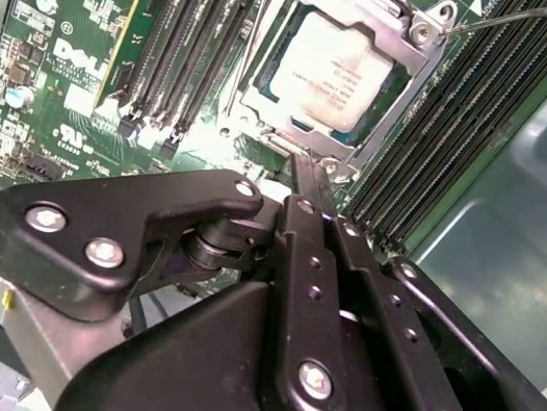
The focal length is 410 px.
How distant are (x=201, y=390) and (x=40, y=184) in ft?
0.160

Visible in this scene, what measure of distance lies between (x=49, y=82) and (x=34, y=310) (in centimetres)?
15.8

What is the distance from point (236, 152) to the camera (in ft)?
0.669

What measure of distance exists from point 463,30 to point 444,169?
2.50 inches

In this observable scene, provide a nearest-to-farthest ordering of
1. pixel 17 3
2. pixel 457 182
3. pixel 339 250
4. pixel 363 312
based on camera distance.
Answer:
1. pixel 363 312
2. pixel 339 250
3. pixel 17 3
4. pixel 457 182

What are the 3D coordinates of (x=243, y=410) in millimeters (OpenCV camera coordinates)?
(-4, 31, 61)

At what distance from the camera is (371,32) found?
0.170 m

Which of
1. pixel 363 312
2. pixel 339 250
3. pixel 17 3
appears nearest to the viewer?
pixel 363 312

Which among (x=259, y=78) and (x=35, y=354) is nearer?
(x=35, y=354)

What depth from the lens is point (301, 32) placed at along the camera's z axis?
173 mm

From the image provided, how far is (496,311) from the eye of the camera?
0.160 m

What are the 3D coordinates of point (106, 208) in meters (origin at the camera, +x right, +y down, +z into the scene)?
(-0.033, 0.001, 0.081)

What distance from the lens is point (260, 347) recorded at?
0.074m

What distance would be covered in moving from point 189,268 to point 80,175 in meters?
0.134

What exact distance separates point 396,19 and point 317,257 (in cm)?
11.8

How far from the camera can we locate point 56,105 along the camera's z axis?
0.640ft

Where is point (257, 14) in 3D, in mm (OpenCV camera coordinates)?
(-7, -81, 175)

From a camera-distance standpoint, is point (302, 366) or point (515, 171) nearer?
point (302, 366)

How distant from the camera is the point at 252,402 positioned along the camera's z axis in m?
0.063

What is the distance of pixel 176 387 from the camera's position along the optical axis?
59mm

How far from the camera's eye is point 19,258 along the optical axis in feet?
0.216

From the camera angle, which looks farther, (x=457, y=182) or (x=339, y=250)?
(x=457, y=182)

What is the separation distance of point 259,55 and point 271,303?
0.427ft
